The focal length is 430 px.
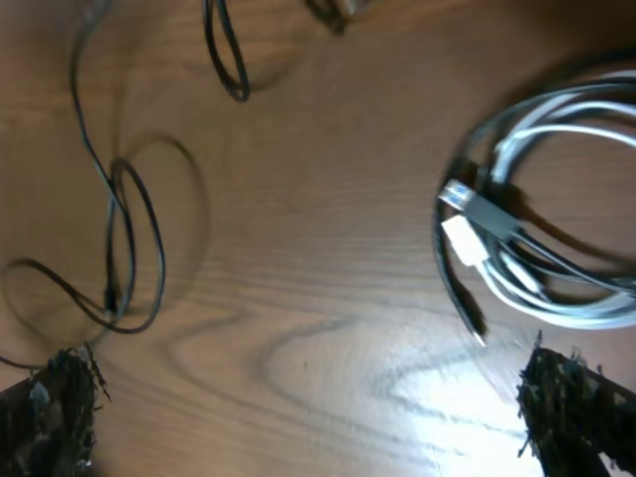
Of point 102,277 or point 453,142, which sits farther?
point 102,277

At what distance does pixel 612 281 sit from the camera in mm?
205

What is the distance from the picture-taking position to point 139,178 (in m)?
0.350

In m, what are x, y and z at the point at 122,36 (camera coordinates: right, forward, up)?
(-0.159, 0.340, 0.165)

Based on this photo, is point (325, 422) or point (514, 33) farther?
point (325, 422)

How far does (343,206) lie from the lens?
275mm

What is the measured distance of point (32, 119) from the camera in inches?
15.92

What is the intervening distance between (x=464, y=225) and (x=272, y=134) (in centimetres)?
14.0

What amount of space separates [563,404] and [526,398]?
0.015m

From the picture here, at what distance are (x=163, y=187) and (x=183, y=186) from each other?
0.021 m

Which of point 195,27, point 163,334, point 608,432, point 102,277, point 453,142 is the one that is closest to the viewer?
point 608,432

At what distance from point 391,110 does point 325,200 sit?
0.225 feet

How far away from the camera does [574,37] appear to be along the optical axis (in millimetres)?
212

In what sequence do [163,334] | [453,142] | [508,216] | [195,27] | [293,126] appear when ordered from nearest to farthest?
[508,216], [453,142], [293,126], [195,27], [163,334]

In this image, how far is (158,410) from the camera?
37.5 centimetres

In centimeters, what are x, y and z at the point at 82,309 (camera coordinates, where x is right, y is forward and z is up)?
(-22.8, 40.4, -6.9)

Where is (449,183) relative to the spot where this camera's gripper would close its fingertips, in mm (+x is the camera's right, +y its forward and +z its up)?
(73, 133, 63)

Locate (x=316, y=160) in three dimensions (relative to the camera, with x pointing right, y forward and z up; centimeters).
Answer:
(-0.2, 27.9, 5.0)

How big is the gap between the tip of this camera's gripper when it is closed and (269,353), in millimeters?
227

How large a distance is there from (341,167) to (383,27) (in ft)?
0.278

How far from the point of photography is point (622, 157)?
0.690ft

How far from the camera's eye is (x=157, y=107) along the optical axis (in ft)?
1.093

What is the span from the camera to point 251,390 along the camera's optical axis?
0.326 meters

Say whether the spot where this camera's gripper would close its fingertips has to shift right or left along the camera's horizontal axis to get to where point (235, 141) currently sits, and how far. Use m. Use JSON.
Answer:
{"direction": "left", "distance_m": 0.055}

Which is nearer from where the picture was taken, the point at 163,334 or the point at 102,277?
the point at 163,334

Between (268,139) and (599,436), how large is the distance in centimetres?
25.6

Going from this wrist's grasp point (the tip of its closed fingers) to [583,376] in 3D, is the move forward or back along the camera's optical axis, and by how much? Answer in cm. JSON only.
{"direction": "back", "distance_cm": 1.9}
